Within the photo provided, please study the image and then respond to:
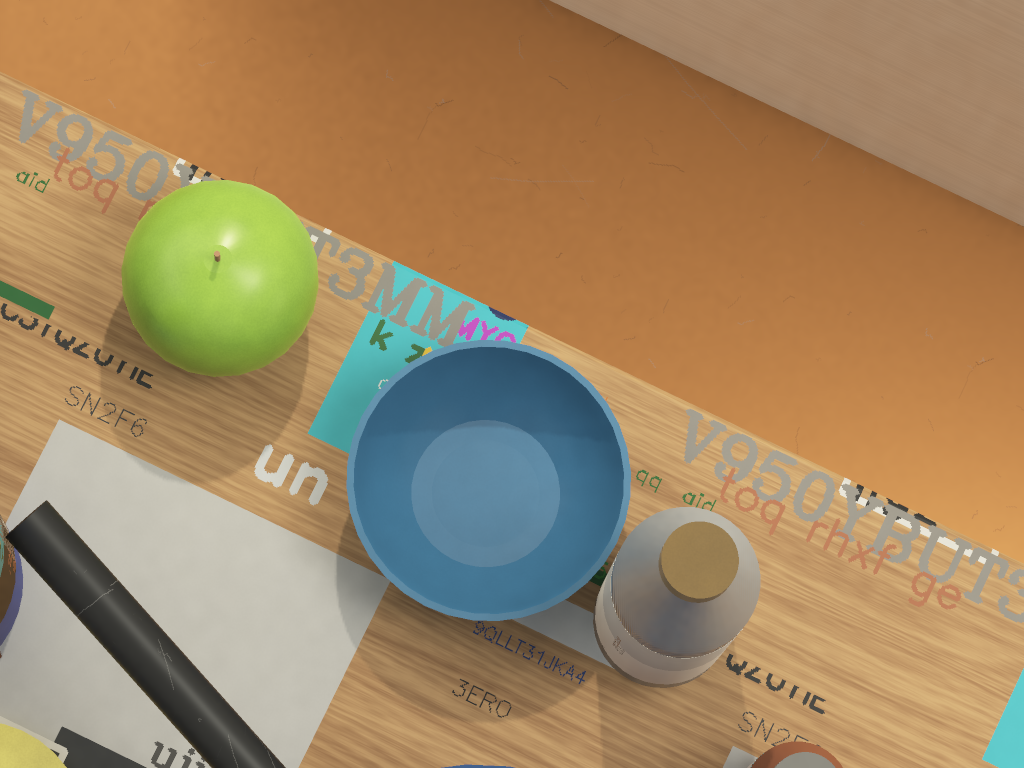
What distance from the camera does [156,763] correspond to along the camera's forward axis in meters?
1.693

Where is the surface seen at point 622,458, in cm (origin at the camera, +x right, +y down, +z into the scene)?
(4.7, 3.2, 168.3)

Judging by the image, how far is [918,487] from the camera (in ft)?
7.930

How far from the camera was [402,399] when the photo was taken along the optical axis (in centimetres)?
170.1

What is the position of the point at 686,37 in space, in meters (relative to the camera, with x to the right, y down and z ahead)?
(0.105, -0.209, 2.404)

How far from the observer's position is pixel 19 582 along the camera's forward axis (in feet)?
5.534

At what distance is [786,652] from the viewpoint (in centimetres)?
171.4

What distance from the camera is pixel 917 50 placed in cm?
222.6

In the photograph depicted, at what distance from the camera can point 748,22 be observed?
2.320 m

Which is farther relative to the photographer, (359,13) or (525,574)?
(359,13)

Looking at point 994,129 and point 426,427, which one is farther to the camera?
point 994,129

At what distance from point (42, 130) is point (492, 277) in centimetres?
71.6

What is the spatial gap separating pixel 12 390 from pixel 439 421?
7.29 inches

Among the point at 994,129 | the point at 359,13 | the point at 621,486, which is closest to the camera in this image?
the point at 621,486

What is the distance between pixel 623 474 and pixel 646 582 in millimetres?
129

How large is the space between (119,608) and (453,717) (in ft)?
0.637

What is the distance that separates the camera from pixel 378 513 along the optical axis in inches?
66.85
